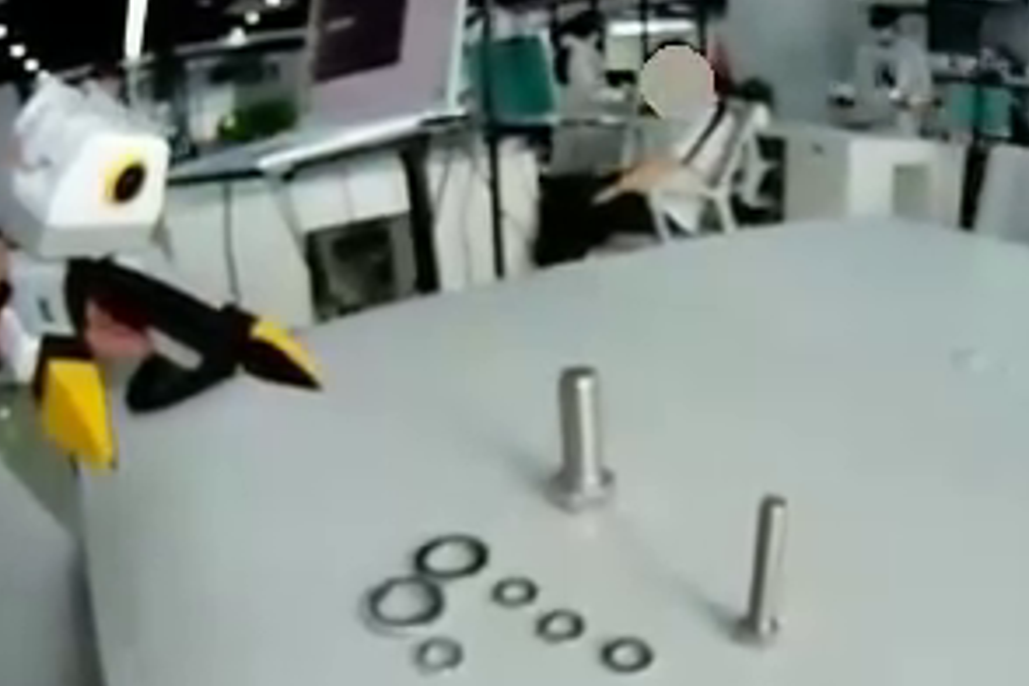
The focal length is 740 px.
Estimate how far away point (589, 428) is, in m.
0.348
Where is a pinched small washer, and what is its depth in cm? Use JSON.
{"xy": [456, 554], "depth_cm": 32.8}
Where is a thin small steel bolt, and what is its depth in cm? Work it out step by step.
Position in the image: (589, 477)
Opposite edges: (584, 369), (584, 505)
Span in pixels = 505 - 369 = 136 px
Physical span ≈ 6.7 cm
Distance = focal length · physical span / span in pixels = 740 · 6.7 / 136 = 36.5 cm
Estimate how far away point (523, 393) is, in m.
0.490
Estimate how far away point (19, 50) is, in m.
3.163
